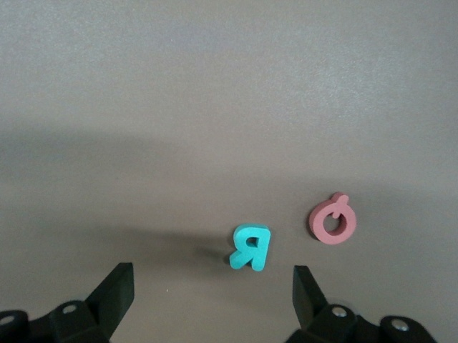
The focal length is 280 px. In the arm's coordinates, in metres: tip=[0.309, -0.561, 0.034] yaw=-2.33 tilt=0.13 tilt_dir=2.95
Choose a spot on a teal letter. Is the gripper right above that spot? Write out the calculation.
Teal letter: pixel (250, 251)
Spot straight below the gripper: (213, 247)
Error right in the picture ≈ 0.027 m
Error up in the picture ≈ -0.001 m
Picture right, in the arm's axes = (cos(yaw), sin(yaw)) = (cos(-2.33), sin(-2.33)) = (-0.688, -0.725)
Picture up, in the arm's axes = (-sin(yaw), cos(yaw)) = (0.725, -0.688)
Move = error right × picture right + error up × picture up = 0.027 × (-0.688, -0.725) + (-0.001) × (0.725, -0.688) = (-0.019, -0.019) m
New position = tip + move = (0.309, -0.561) + (-0.019, -0.019) = (0.290, -0.580) m
Length of the move = √((-0.019)² + (-0.019)²) = 0.027 m
Lined up (within 0.02 m)? 0.027 ≥ 0.02, so no
